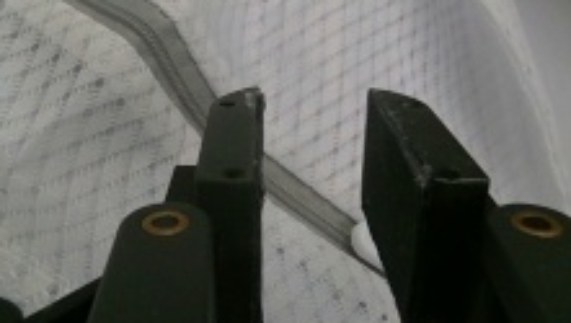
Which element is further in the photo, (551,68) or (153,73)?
(551,68)

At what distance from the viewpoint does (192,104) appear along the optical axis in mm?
141

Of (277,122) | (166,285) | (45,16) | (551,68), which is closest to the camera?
(166,285)

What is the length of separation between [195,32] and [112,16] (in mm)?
21

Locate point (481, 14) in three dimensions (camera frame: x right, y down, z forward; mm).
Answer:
(63, -48, 182)

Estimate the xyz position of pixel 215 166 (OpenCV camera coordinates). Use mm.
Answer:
(-10, 1, 79)

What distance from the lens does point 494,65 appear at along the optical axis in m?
0.181

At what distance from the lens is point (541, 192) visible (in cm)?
18.4

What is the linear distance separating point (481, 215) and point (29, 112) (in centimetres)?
9.3

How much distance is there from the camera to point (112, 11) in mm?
139

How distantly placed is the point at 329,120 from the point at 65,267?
0.083m

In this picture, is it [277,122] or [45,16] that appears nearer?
[45,16]

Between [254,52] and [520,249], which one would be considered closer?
[520,249]

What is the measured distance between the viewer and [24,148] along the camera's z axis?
0.114m

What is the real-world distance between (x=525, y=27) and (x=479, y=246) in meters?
0.187

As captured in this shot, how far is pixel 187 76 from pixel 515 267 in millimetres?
96

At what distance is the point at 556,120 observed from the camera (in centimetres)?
22.0

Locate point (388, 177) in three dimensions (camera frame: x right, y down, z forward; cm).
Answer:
(1.6, 0.2, 8.9)

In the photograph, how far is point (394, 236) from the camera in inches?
3.45

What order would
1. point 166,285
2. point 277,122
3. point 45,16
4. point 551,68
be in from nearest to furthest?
point 166,285 → point 45,16 → point 277,122 → point 551,68

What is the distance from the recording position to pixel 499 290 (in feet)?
0.230

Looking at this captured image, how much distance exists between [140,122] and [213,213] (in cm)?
6.1

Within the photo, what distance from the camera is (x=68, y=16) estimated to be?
5.23 inches
